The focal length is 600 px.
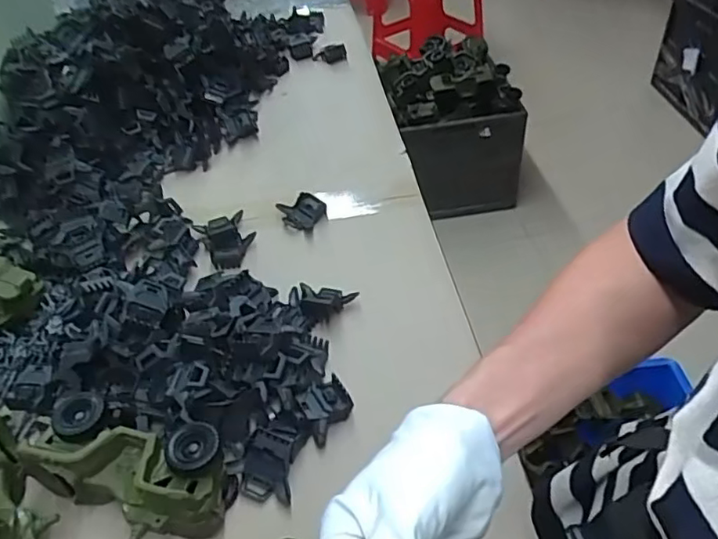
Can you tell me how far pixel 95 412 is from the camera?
19.99 inches

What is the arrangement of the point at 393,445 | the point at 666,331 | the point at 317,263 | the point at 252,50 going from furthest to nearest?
the point at 252,50 > the point at 317,263 > the point at 666,331 > the point at 393,445

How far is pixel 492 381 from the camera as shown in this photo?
0.331 meters

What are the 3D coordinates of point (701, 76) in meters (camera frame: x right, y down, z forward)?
(1.113, -0.628, 1.983)

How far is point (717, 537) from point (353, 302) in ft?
1.540

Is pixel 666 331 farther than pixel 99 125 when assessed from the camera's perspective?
No

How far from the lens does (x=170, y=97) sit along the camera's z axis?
92.7 centimetres

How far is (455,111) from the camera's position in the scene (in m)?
1.638

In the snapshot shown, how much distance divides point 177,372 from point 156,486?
14.1 cm

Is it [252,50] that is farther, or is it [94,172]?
[252,50]

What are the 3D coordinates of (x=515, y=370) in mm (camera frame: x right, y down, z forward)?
(87, 56, 335)

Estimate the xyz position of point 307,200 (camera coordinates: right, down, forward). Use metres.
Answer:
(-0.068, -0.090, 0.793)

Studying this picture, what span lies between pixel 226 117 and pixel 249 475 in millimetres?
593

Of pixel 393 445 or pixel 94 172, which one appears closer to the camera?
pixel 393 445

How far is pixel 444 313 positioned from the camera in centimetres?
83.7

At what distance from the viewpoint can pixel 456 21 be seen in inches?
92.17

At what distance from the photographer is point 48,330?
0.625 m

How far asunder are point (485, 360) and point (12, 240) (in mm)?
690

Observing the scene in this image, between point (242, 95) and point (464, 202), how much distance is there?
0.902 meters

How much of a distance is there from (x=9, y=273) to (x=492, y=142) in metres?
1.297

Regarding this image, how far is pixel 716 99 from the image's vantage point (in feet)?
6.491

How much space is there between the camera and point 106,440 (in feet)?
1.609

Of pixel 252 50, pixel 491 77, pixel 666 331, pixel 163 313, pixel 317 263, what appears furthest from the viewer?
pixel 491 77
